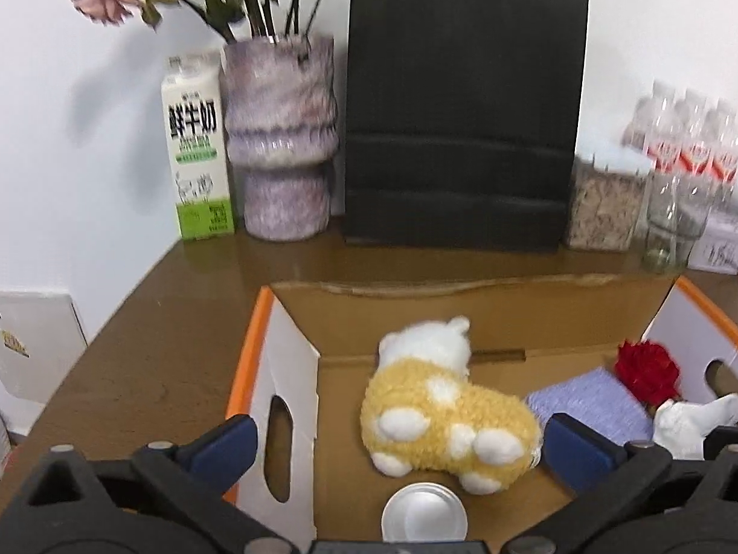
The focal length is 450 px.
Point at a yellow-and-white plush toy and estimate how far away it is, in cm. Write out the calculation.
Pixel: (447, 421)
Endpoints: (373, 462), (483, 386)
Apparent span = √((483 - 373)² + (462 - 386)²) = 134 px
True span ≈ 7.5 cm
Depth = focal length · true span / apparent span = 450 · 7.5 / 134 = 25.2 cm
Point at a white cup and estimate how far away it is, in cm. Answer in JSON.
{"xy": [424, 513], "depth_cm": 20.2}
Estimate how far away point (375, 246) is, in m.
0.521
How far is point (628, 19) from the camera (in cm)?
46.0
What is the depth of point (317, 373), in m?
0.322
